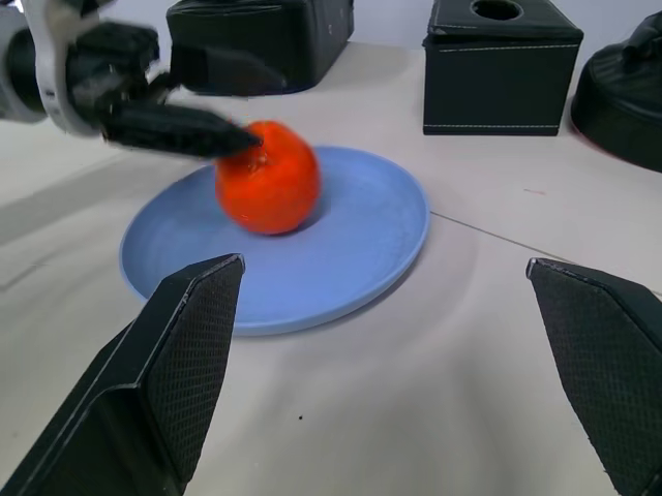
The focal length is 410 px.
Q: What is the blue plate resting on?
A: A pale tabletop
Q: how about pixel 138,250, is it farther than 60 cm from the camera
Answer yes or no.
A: No.
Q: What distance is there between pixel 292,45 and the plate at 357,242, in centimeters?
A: Roughly 32.7 cm.
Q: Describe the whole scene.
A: A blue plate sits on a pale tabletop with a round orange-red object on it, and a blurry black and white robot gripper reaches in from the left to touch that object. Several black items stand at the back of the table, including a box with a round hole in its top. Two dark textured gripper fingers show at the lower left and right edges of the photo.
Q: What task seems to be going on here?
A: Another robot arm seems to be placing a round object on a plate or picking it up from there.
